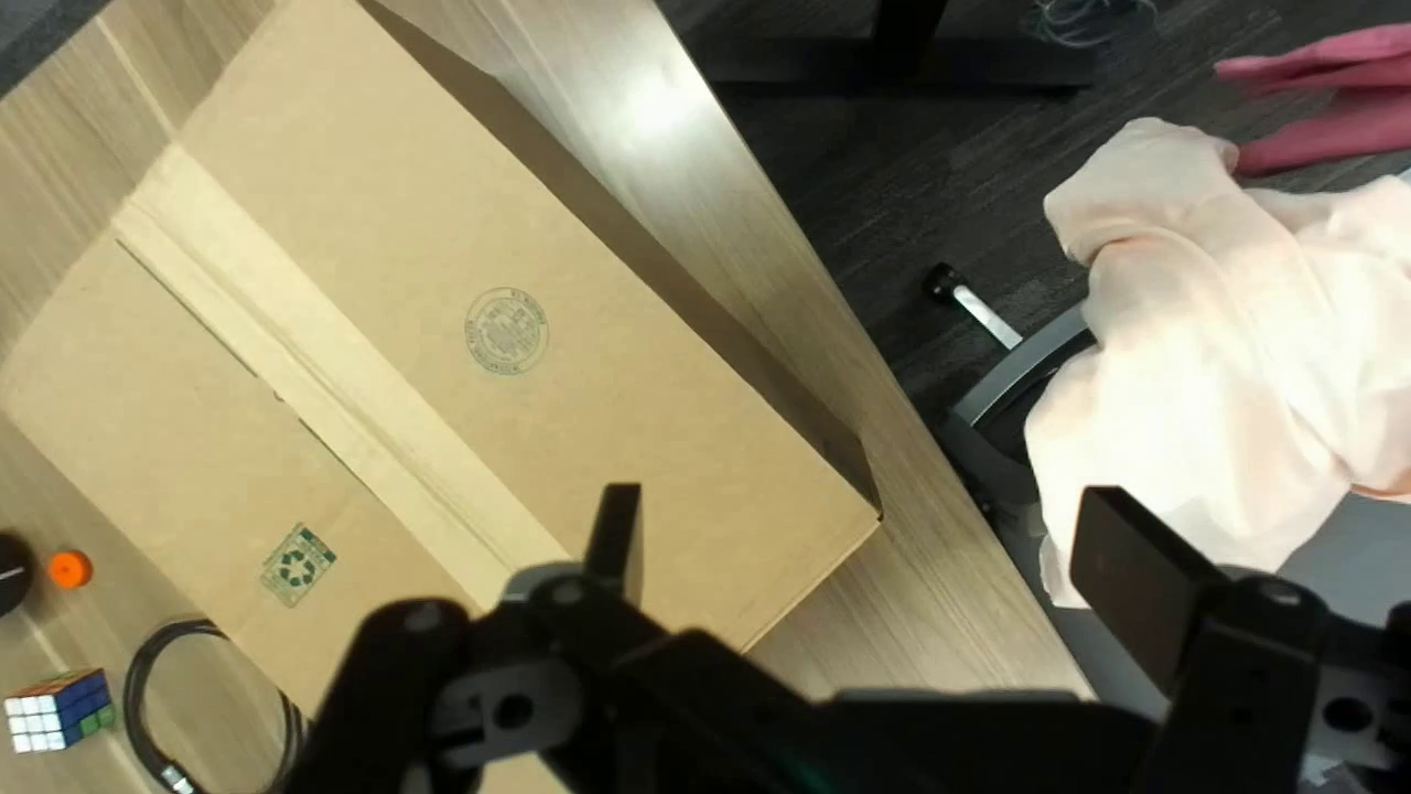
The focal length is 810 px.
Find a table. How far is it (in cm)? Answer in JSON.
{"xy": [926, 611], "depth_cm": 72.5}
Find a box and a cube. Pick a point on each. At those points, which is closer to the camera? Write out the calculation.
Box: at (661, 419), depth ~ 46.4 cm
Cube: at (55, 710), depth ~ 79.4 cm
Depths: 46.4 < 79.4
Closer: box
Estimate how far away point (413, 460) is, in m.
0.487
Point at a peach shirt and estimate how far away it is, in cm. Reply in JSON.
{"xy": [1224, 364], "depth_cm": 32.6}
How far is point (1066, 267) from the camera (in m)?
1.359
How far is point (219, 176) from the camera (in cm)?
48.1
